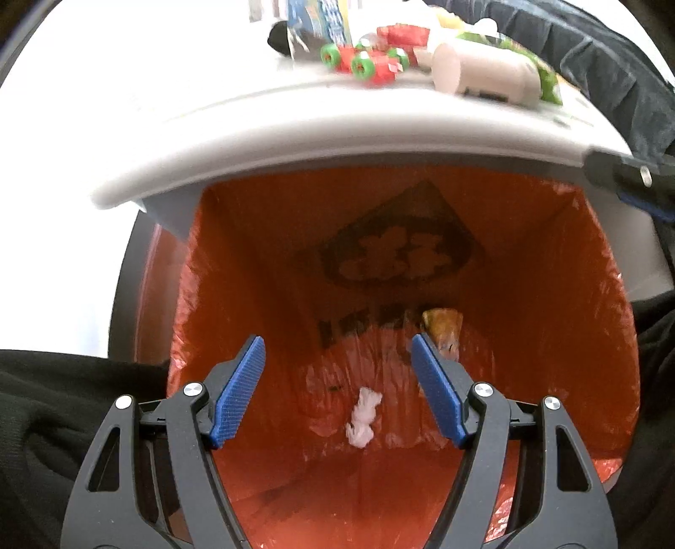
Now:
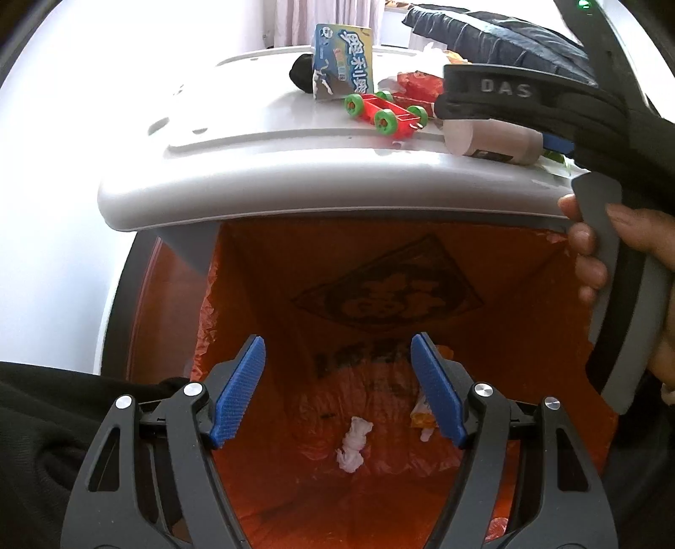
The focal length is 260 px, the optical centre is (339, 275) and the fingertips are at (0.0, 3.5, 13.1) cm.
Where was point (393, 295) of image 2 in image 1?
[394, 253]
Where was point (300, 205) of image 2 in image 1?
[281, 156]
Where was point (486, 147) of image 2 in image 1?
[478, 84]
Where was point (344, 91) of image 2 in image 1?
[321, 47]
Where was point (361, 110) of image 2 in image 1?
[338, 60]
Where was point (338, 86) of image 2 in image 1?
[315, 43]
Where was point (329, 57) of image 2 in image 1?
[302, 15]
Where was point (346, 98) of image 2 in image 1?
[322, 51]
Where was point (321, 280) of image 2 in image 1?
[314, 240]
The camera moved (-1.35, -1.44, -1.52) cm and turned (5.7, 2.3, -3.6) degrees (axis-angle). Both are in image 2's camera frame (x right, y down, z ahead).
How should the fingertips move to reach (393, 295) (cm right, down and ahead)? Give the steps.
Match in image 1: (394, 253)
Lens distortion: small
Without the rotation = (394, 253) rotated by (-5.7, -2.3, 3.6) degrees = (383, 282)
Disparity in y = 282 − 295 = -13 px
Pixels from centre = 282 − 275 = 7 px
Depth = (focal length × move down − pixels from centre × move ahead) ÷ disparity = (260 × (-1.44) − 7 × (-1.52)) ÷ (-13) = (-374.4 − (-10.64)) ÷ (-13) = -363.76 ÷ (-13) = 28.0 cm
Right of the camera = (x − centre x) × depth ÷ focal length = (393 − 339) × 28.0 ÷ 260 = 5.8 cm
Down from the camera = (y − centre y) × depth ÷ focal length = (295 − 275) × 28.0 ÷ 260 = 2.2 cm
From the fingertips = (right, down, depth) − fingertips = (5.8, 2.2, 28.0) − (0.0, 3.5, 13.1) = (5.8, -1.3, 14.9) cm
Would the fingertips close on that exact spot? no
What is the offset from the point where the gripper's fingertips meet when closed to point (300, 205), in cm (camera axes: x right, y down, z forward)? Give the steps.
Match in image 1: (281, 156)
Lens distortion: too large to triangulate
Depth ≈ 15.3 cm
Right of the camera ≈ -2.4 cm
Down from the camera ≈ -4.3 cm
From the fingertips = (right, down, depth) − fingertips = (-2.4, -4.3, 15.3) − (0.0, 3.5, 13.1) = (-2.4, -7.8, 2.2) cm
Would the fingertips close on that exact spot? no
